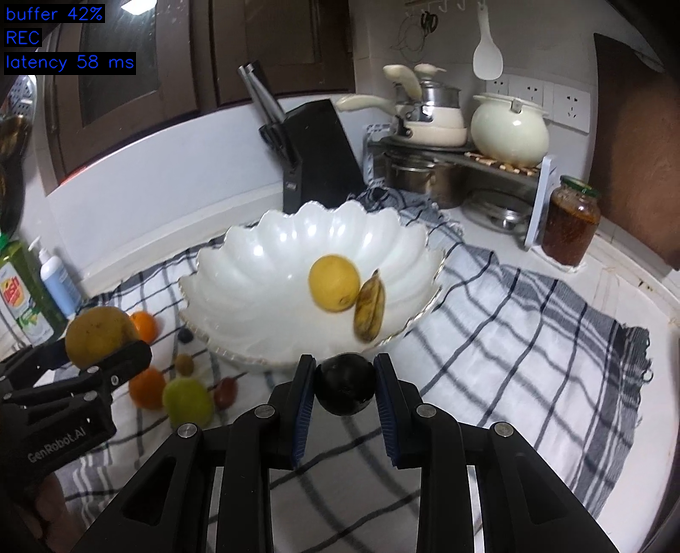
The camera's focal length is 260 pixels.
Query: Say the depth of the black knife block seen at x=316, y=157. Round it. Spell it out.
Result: forty-three centimetres
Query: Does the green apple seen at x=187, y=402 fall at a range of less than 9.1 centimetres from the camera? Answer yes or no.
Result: no
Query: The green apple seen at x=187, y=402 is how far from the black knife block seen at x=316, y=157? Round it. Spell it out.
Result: forty-three centimetres
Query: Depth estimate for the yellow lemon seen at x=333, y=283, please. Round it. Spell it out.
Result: twenty-six centimetres
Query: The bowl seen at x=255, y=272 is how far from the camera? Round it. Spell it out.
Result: thirty-five centimetres
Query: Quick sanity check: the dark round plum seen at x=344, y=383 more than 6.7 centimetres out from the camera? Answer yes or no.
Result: yes
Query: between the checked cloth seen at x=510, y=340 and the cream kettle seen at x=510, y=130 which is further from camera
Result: the cream kettle
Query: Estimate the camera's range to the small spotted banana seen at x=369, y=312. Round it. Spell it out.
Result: twenty-four centimetres
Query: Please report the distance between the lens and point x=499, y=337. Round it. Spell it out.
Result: twenty-five centimetres
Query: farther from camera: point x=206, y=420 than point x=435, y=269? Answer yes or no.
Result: no
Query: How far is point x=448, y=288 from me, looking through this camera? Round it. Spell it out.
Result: thirty-one centimetres
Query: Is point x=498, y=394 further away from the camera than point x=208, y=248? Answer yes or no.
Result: no
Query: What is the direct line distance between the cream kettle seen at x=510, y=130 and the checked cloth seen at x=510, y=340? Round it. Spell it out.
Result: thirty-five centimetres
